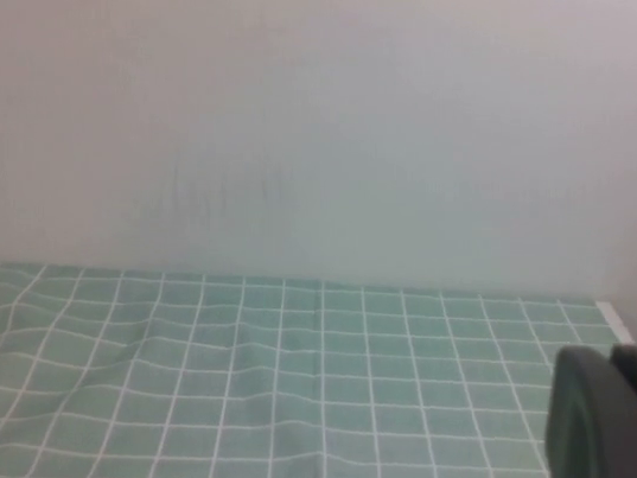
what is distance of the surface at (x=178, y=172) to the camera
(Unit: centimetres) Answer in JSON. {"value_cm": 79.6}
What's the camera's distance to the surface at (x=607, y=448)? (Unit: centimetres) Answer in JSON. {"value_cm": 6.7}
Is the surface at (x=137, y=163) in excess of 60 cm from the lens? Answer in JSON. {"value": true}
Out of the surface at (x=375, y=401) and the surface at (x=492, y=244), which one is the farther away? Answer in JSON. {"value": "surface at (x=492, y=244)"}
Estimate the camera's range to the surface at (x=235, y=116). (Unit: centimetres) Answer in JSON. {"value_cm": 75.5}
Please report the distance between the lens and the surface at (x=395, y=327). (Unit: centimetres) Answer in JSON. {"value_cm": 79.5}
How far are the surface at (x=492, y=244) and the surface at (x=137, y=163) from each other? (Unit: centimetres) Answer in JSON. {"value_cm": 41.3}
